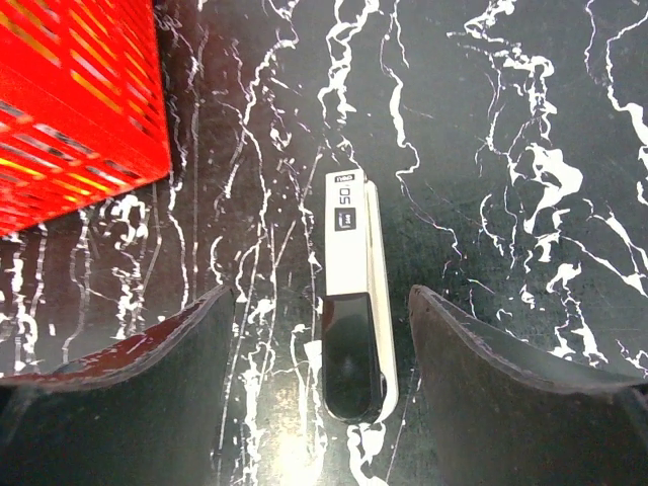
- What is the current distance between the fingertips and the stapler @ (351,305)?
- 5.9 centimeters.
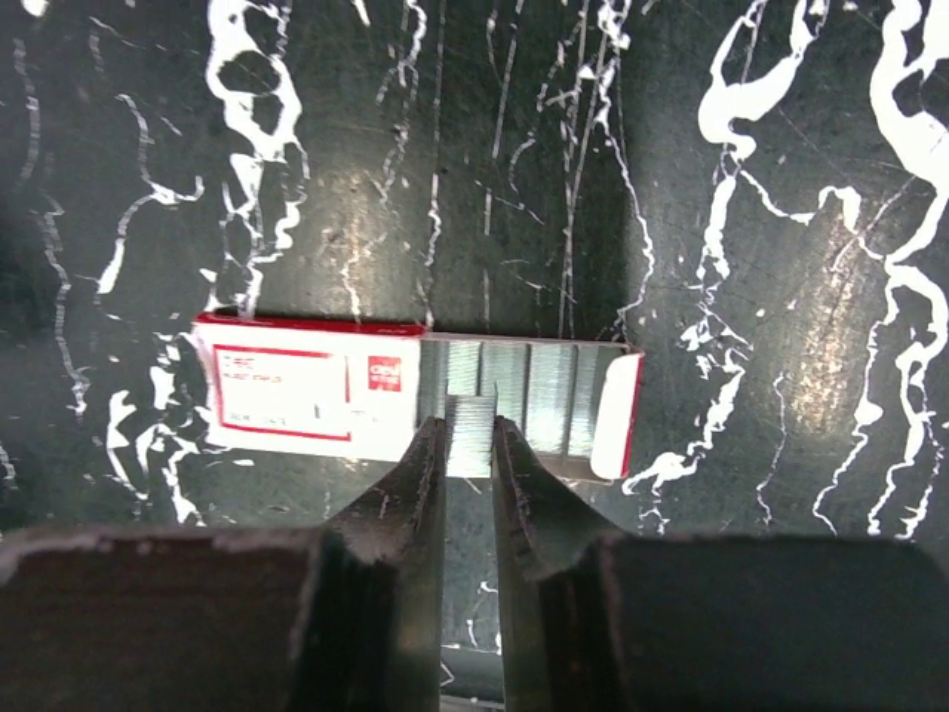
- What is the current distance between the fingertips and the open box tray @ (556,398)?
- 3.0 centimeters.
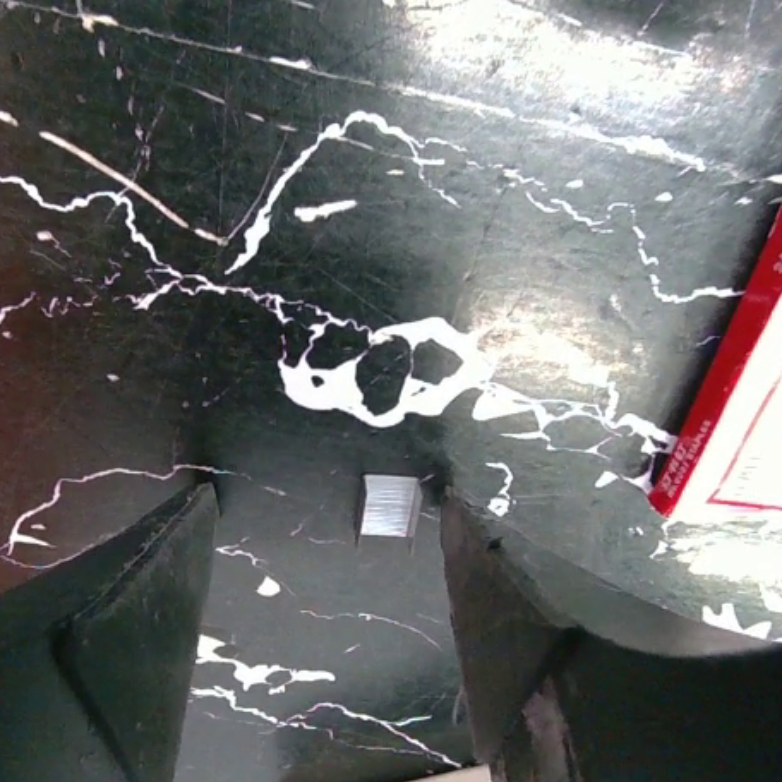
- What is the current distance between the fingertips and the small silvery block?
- 1.5 centimeters.
